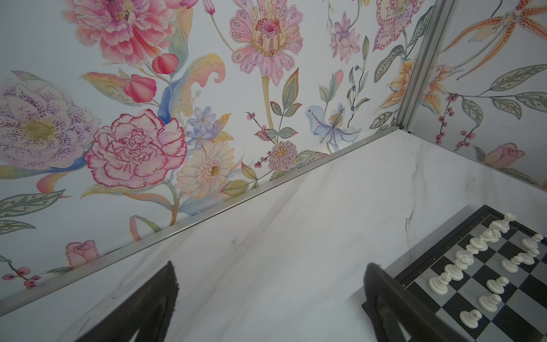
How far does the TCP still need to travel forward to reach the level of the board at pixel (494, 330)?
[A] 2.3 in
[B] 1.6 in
[A]

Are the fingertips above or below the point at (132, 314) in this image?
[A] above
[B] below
[A]

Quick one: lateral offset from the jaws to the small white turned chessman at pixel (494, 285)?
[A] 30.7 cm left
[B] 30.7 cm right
[B]

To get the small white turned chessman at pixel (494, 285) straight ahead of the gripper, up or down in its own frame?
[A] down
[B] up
[A]

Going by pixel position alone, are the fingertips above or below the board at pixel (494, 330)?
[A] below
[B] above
[B]

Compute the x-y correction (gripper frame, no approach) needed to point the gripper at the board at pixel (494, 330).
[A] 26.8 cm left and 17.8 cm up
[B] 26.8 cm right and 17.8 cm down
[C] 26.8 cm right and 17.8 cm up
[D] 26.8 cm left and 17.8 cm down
[B]

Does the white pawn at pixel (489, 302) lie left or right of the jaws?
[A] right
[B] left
[A]

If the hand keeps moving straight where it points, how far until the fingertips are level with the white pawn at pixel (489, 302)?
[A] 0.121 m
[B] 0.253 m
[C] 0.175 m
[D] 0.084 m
[D]

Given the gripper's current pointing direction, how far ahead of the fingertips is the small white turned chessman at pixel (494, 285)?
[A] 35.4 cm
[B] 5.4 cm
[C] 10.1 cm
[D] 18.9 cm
[C]

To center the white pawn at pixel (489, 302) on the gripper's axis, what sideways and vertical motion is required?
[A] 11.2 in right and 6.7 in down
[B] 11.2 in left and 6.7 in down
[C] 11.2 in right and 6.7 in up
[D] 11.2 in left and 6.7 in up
[A]

